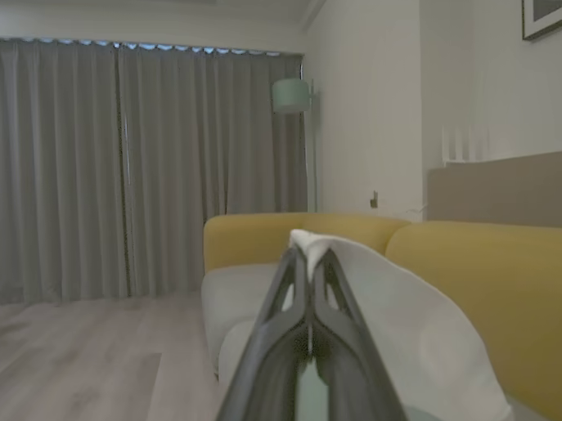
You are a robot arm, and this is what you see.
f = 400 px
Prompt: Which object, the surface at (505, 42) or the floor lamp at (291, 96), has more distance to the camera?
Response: The floor lamp at (291, 96) is the more distant one.

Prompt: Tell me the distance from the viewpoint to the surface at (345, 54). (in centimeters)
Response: I'd estimate 263.1 centimeters.

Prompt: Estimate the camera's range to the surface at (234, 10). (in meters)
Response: Approximately 3.397 meters.

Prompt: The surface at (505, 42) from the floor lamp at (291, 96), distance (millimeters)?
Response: Best guess: 1705 millimeters.

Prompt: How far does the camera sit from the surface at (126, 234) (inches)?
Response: Depth: 132.7 inches.

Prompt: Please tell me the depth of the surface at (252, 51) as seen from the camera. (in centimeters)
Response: The surface at (252, 51) sits about 353.4 centimeters away.

